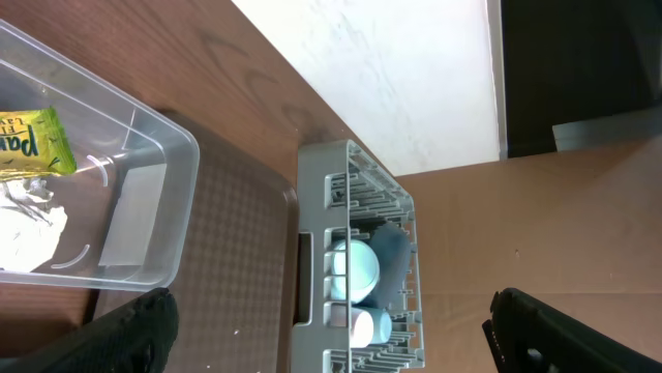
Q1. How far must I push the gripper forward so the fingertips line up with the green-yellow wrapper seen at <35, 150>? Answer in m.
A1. The green-yellow wrapper seen at <35, 150> is 0.143 meters ahead.

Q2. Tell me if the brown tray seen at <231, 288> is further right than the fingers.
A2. no

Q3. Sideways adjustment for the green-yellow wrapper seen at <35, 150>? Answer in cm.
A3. I'd say 20.3 centimeters left.

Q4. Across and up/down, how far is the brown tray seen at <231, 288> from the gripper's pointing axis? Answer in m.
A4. The alignment correction needed for the brown tray seen at <231, 288> in the end effector's frame is 0.133 meters left and 0.238 meters down.

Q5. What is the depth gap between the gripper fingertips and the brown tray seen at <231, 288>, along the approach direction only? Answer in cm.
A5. 26.2 centimeters in the pointing direction.

